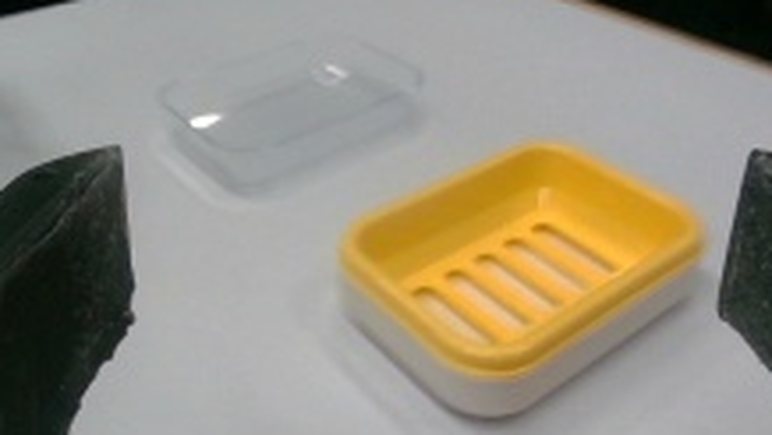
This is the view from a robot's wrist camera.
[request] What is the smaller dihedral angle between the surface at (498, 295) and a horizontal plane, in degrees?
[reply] 6
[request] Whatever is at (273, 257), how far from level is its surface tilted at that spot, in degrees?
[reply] 0
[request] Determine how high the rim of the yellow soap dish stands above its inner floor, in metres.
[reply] 0.028
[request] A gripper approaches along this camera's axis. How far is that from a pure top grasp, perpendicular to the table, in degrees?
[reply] 53
